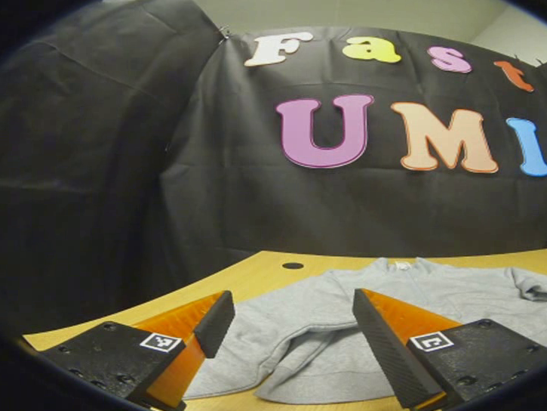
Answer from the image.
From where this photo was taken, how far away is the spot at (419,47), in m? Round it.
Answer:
The depth is 0.62 meters.
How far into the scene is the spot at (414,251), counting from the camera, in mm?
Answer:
644 millimeters, roughly.
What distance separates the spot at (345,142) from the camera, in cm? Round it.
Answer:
70 centimeters.
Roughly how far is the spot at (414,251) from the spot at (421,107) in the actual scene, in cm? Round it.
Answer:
The distance is about 54 centimeters.
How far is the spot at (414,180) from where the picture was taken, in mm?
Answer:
About 643 millimeters.
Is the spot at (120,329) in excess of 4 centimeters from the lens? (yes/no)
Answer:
Yes
